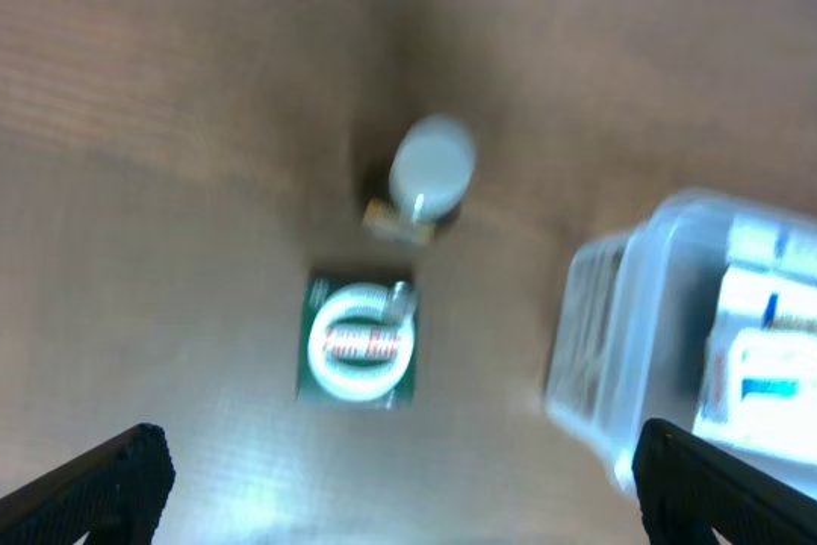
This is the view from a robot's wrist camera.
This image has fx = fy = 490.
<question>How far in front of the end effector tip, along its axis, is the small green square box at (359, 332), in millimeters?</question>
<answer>Approximately 156 mm.</answer>
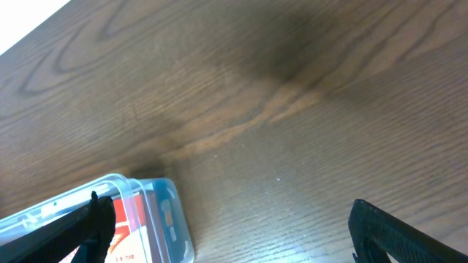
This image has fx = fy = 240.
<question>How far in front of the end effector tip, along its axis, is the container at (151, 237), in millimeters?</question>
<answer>Approximately 106 mm.</answer>
